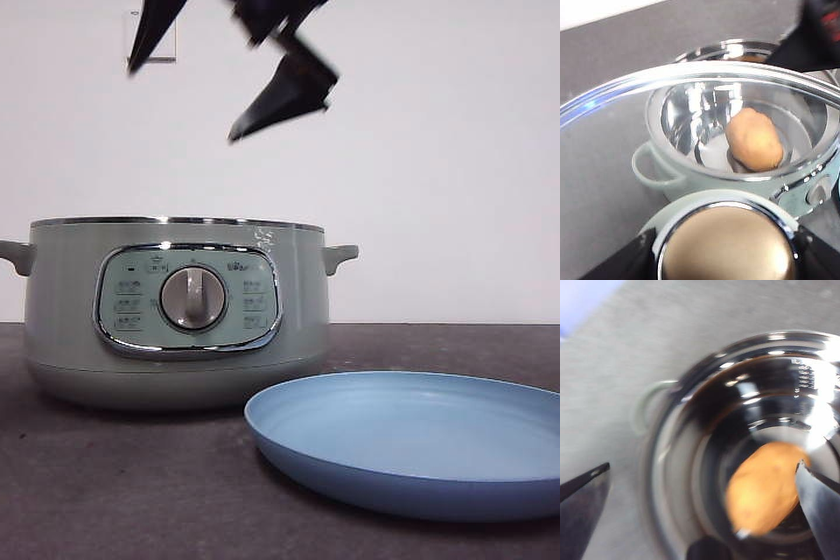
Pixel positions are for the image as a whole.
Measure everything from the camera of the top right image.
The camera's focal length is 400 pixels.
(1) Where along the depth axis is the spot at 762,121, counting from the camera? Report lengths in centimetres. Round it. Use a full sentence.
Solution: Seen from the camera, the spot at 762,121 lies at a depth of 49 centimetres.
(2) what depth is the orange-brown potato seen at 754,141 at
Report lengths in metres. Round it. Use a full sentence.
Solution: The orange-brown potato seen at 754,141 sits 0.48 metres from the camera.
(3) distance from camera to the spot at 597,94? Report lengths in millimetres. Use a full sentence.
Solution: The spot at 597,94 appears at a camera distance of 183 millimetres.
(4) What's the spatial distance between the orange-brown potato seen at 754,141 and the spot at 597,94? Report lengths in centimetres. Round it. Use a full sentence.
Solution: In the real scene, the orange-brown potato seen at 754,141 and the spot at 597,94 are separated by 31 centimetres, point to point.
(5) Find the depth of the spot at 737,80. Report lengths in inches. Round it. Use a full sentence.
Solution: In this image, the depth of the spot at 737,80 is roughly 8 inches.
